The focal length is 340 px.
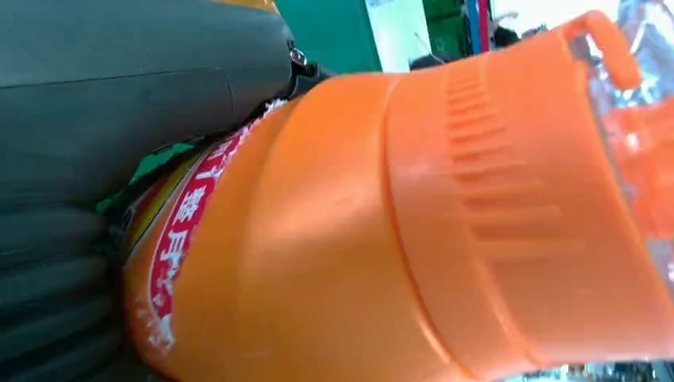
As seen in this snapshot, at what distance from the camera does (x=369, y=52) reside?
712 millimetres

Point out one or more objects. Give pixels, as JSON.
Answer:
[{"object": "bottle", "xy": [382, 239]}]
